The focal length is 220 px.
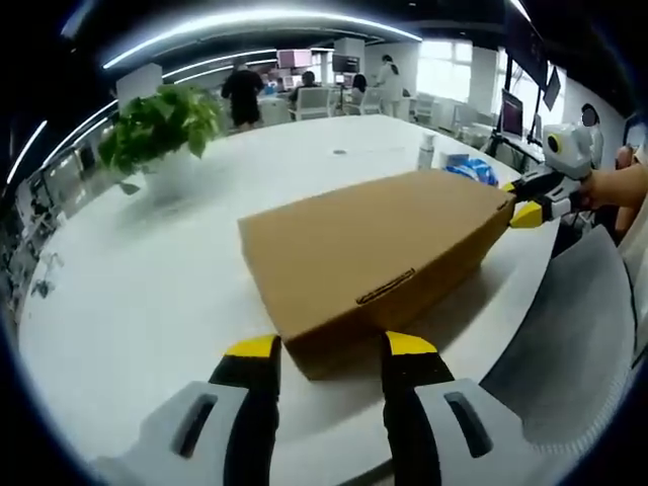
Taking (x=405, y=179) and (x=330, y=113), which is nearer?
(x=405, y=179)

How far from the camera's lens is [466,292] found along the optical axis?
0.239 m

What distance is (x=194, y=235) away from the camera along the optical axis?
0.327m

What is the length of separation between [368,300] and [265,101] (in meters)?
3.173

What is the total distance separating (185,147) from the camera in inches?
15.14

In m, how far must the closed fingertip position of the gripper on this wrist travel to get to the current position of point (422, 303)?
0.067

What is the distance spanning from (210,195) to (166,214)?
0.392ft

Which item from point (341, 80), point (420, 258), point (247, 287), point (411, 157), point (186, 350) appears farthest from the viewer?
point (341, 80)

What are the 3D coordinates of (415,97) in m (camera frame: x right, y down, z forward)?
(1.815, -3.124, 3.636)

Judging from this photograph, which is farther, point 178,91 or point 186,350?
point 178,91

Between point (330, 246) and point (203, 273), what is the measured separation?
0.229 m

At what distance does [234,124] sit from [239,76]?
67.5 cm

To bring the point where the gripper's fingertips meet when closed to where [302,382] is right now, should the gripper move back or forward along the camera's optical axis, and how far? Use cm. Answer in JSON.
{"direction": "forward", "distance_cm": 4.6}

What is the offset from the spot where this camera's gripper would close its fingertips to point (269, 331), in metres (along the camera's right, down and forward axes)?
(-0.065, 0.047, 0.085)

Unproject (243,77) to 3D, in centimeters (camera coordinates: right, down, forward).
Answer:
(-108.1, -199.3, 187.0)

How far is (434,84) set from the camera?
12.249ft

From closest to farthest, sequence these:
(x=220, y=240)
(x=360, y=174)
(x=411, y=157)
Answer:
1. (x=220, y=240)
2. (x=360, y=174)
3. (x=411, y=157)

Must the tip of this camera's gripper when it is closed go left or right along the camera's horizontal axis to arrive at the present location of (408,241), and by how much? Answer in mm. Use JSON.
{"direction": "right", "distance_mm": 52}

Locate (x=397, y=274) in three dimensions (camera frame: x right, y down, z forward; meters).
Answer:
(0.035, 0.018, 0.110)

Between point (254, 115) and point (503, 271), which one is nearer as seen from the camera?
point (503, 271)

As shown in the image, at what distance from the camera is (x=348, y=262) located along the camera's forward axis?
0.398 ft

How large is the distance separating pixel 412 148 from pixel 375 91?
2.875m

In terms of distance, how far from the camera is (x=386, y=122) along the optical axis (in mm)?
1005

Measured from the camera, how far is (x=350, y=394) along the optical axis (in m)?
0.160

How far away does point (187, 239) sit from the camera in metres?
0.320

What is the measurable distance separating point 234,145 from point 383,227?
815 millimetres

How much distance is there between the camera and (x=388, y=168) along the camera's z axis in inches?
20.32
